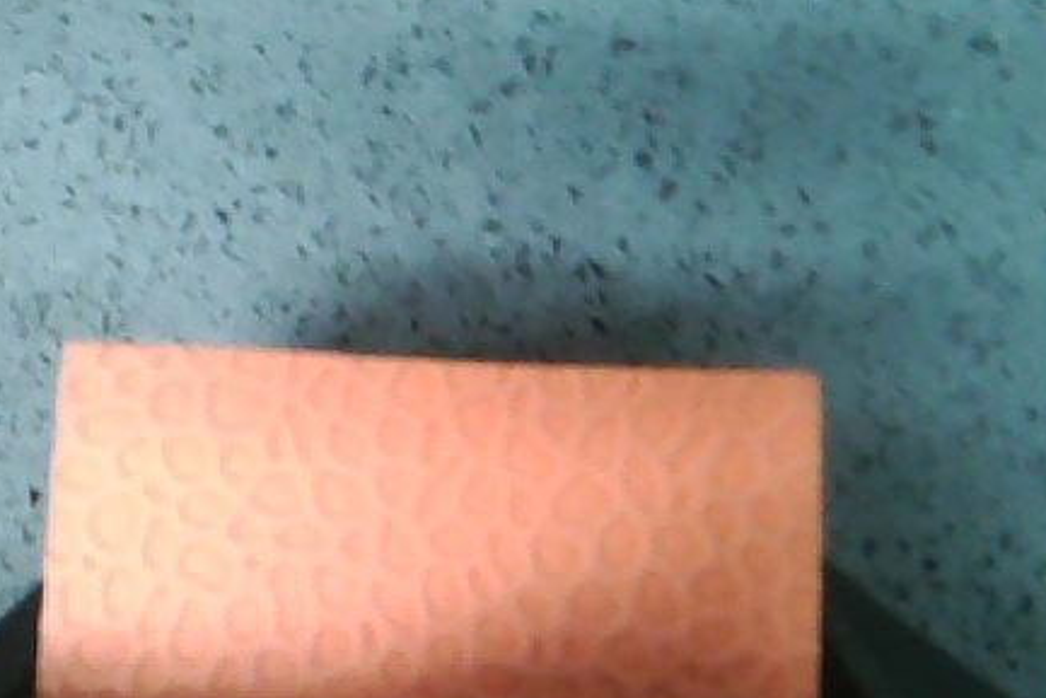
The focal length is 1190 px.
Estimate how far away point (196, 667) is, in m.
0.087
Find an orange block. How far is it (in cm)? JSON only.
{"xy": [402, 629], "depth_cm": 8.9}
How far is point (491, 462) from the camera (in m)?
0.092
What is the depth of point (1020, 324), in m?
0.150
